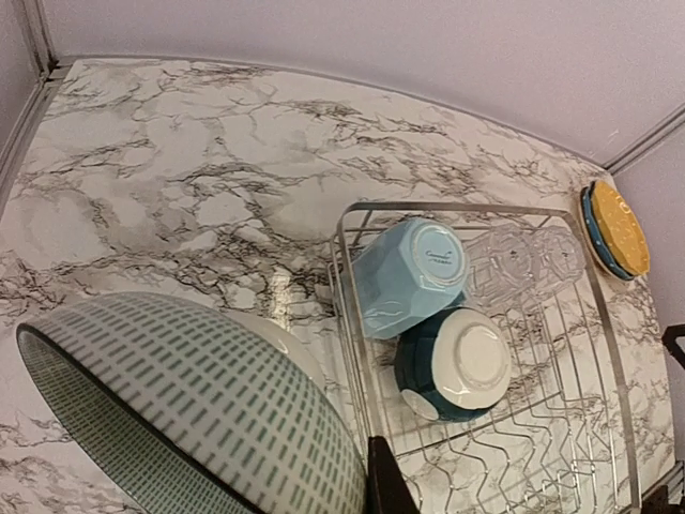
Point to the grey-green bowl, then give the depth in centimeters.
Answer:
[194, 407], 4.8 centimeters

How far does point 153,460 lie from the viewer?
0.10 m

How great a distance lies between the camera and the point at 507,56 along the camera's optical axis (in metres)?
0.47

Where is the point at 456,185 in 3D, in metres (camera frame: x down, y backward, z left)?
(-0.110, -0.485, -0.150)

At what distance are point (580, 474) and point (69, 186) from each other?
29.23 inches

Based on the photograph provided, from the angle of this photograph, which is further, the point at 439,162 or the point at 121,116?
the point at 439,162

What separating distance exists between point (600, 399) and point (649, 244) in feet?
1.48

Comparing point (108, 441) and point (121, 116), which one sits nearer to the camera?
point (108, 441)

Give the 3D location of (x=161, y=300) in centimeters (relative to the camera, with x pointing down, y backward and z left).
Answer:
(0.8, -7.1, 4.1)

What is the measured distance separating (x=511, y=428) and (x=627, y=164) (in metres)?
0.74

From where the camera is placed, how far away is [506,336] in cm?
41.8

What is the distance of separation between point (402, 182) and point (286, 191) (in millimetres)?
154

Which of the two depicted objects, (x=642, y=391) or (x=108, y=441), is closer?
(x=108, y=441)

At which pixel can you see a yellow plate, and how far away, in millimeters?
[620,227], 548 millimeters

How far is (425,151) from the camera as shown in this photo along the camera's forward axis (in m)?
0.49

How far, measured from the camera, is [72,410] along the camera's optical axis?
8.3cm

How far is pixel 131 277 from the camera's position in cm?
30.2

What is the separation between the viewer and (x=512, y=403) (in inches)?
15.16

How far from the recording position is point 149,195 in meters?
0.34
